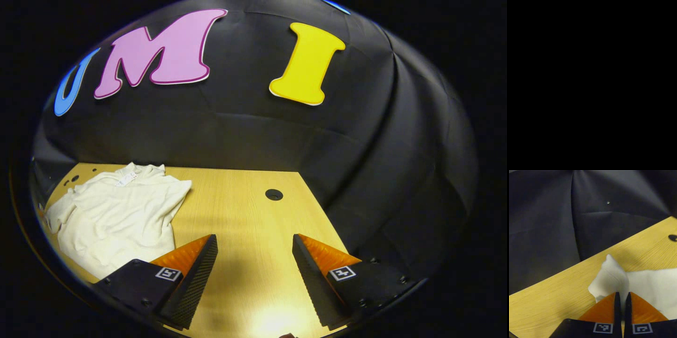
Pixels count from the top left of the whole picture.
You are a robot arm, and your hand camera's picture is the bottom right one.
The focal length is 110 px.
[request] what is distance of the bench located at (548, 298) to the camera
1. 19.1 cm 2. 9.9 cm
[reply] 1
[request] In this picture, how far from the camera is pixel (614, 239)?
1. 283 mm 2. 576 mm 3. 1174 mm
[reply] 2
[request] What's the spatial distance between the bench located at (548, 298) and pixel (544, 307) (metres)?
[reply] 0.024 m
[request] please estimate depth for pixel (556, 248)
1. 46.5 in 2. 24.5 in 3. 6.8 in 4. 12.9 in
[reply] 2
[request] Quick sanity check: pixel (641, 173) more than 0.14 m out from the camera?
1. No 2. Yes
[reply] 2
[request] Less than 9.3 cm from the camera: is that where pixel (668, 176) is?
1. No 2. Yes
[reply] 1
